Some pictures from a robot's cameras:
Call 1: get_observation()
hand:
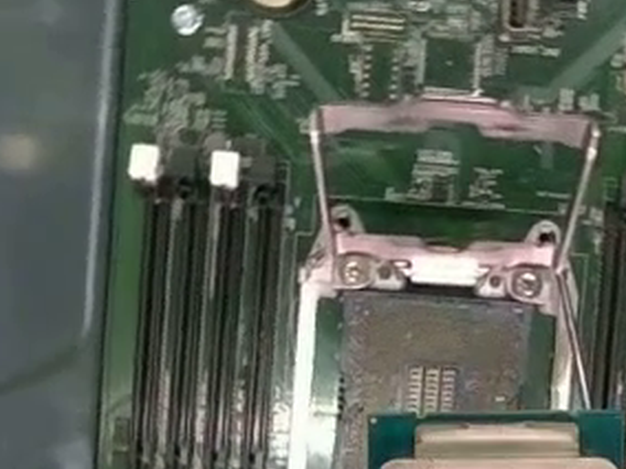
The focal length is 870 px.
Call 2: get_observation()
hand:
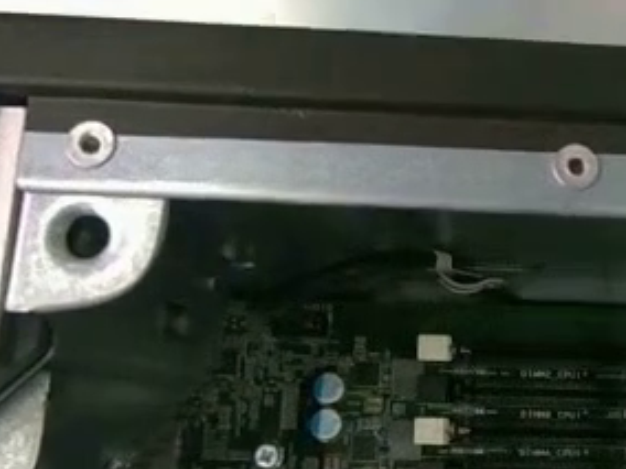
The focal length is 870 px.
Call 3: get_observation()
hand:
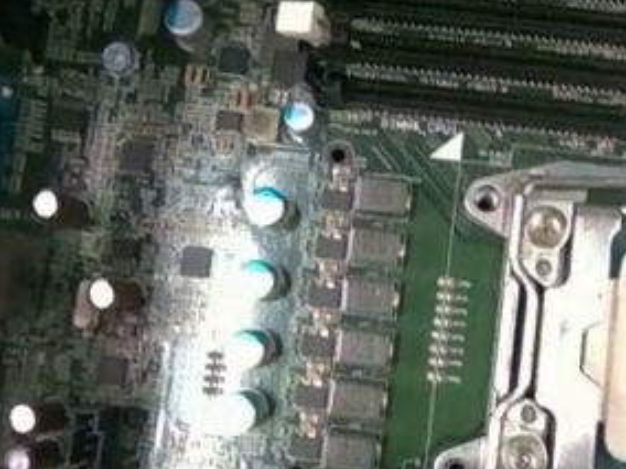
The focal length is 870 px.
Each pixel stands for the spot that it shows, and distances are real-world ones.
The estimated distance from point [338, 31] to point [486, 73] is 0.033 m.
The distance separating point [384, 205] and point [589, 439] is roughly 0.062 m.
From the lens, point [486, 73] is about 0.184 m away.
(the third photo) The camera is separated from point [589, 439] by 0.168 m.
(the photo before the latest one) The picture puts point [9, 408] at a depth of 0.104 m.
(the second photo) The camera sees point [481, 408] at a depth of 0.229 m.
